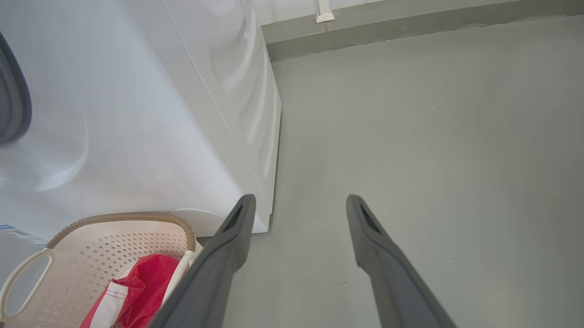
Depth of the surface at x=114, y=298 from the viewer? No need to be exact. The depth is 310 mm.
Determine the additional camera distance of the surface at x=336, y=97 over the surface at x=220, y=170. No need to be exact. Close to 379 mm.
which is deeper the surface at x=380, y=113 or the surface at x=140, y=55 That's the surface at x=380, y=113.
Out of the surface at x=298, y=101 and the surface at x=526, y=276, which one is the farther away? The surface at x=298, y=101 is the farther one.
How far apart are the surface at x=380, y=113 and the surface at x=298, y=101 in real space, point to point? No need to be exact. Looks like 236 mm.
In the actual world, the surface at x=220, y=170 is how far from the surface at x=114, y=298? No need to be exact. approx 247 mm
